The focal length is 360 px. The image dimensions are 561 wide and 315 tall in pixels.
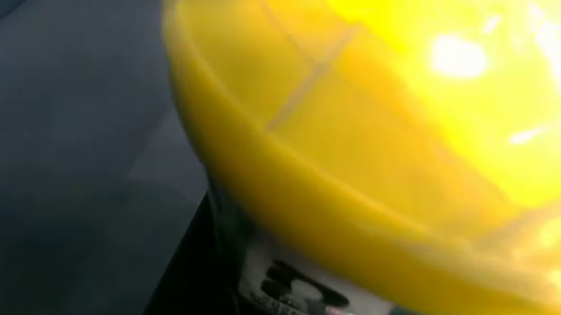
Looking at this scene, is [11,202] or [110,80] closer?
[11,202]

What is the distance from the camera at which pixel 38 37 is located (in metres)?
0.287

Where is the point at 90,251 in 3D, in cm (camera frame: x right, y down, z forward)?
(-11.1, 5.5, 20.8)

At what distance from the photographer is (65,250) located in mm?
205

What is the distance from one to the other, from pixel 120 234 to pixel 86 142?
0.072m

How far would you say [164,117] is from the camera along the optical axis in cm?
26.9

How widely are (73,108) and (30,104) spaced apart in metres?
0.027

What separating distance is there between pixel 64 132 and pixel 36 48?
8.5 cm

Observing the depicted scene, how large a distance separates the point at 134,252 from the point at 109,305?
0.103ft

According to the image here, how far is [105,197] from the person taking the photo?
0.227 meters

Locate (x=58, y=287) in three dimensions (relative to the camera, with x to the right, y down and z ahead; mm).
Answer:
(-122, 71, 195)

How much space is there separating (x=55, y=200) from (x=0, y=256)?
0.040m

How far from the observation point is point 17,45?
27.8 cm

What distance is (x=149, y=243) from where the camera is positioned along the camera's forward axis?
0.219 meters

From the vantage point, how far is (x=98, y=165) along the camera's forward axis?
0.779ft

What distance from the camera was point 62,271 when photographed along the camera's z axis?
0.654 ft

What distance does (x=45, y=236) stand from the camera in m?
0.207

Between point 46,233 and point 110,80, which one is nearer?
point 46,233

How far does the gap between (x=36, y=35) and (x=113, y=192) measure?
0.156 metres

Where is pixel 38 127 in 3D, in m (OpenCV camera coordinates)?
(-0.161, -0.019, 0.242)

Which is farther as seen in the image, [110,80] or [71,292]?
[110,80]
